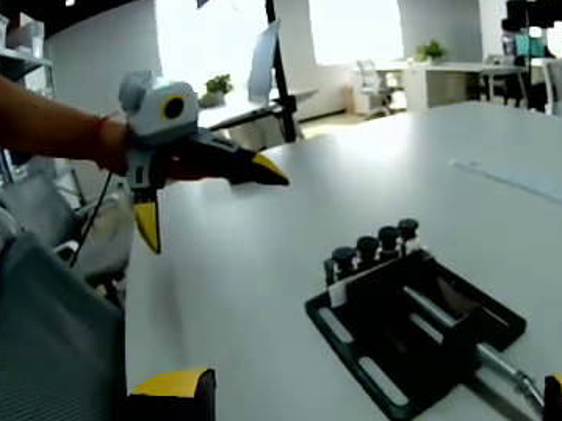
* **the spot at pixel (238, 64) → the dark vise at (414, 332) length:** 448.1 centimetres
* **direct distance the spot at pixel (551, 230)–the white power strip at (529, 187):** 13.2 centimetres
* **shallower of the spot at pixel (216, 276) and the spot at pixel (171, 111):** the spot at pixel (171, 111)
* **additional distance the white power strip at (529, 187) beyond the spot at pixel (500, 296):** 15.7 centimetres
* **spatial distance the spot at pixel (171, 111) to the spot at pixel (133, 61):** 421.7 centimetres
